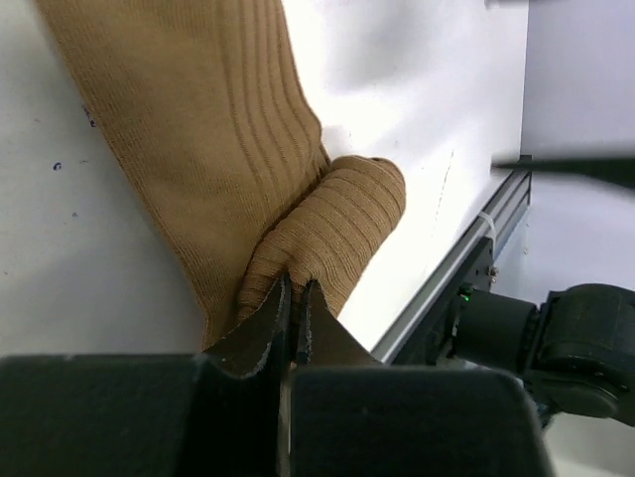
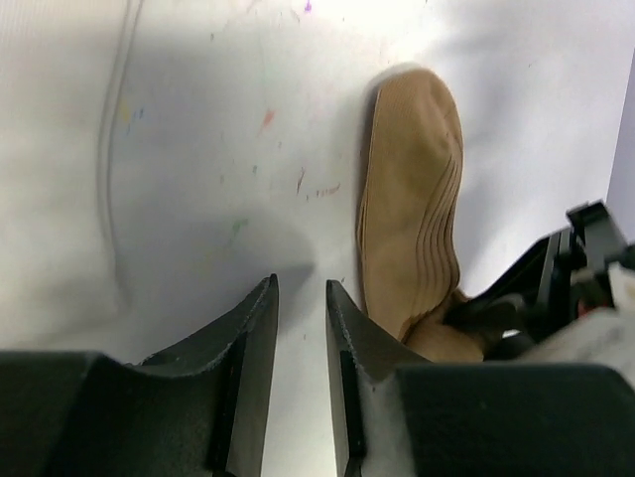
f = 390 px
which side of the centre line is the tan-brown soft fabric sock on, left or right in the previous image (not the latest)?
left
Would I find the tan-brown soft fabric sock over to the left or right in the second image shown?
right
